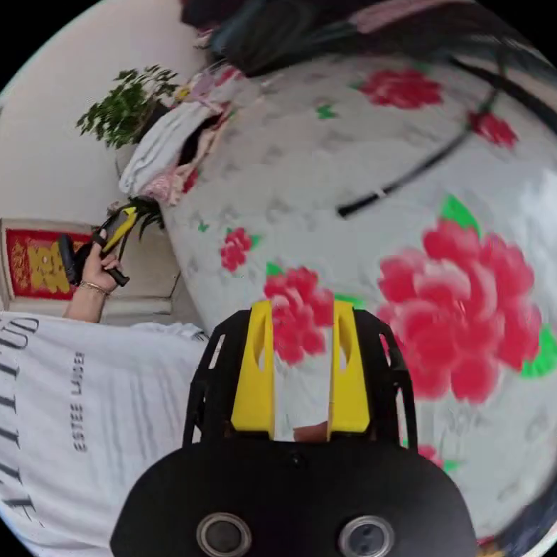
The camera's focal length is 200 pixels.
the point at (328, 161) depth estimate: 12.2 inches.
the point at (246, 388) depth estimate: 2.6 inches.
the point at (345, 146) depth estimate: 11.6 inches.
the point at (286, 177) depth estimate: 14.1 inches.
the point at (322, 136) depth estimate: 12.8 inches.
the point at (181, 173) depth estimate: 22.2 inches.
